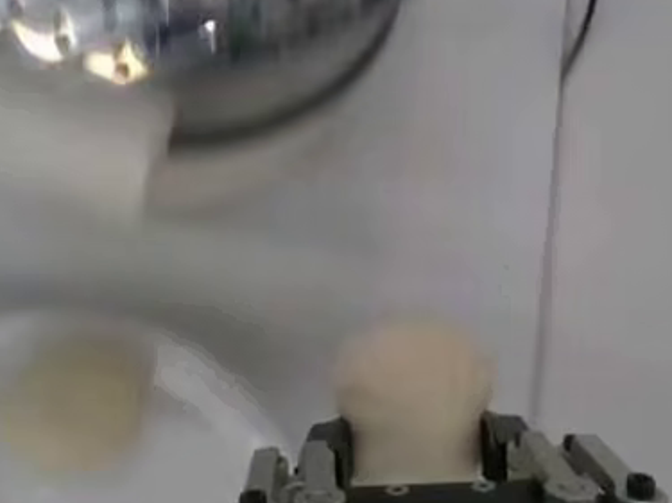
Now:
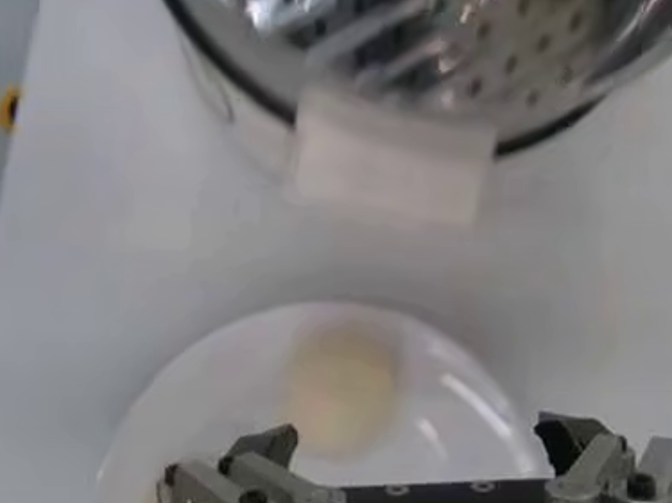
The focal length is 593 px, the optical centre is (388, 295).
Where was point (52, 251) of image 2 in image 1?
out of view
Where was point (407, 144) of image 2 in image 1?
[56, 111]
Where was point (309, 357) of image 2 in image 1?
[38, 371]
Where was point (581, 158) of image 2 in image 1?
[366, 178]
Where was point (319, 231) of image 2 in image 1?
[66, 236]
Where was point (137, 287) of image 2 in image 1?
out of view
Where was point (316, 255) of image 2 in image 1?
[60, 261]
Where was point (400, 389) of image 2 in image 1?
[149, 409]
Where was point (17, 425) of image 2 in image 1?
out of view
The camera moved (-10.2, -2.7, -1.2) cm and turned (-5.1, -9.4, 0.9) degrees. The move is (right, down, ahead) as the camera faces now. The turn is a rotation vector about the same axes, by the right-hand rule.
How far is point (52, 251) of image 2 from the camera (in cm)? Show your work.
In image 1: out of view, so can't triangulate
Estimated depth: about 39.5 cm
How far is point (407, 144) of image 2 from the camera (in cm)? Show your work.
In image 1: (56, 111)
Lens distortion: small
With the camera's turn undone = (56, 111) rotated by (5.1, 9.4, -0.9) degrees = (163, 72)
Shift in x = 163 - 407 = -244 px
Pixels from centre = 163 - 388 = -225 px
Depth = (focal length * move right - pixels from centre * move ahead) / shift = (593 * (-10.2) - (-225) * (-1.2)) / (-244) = (-6048.6 - 270) / (-244) = -6318.6 / (-244) = 25.9 cm
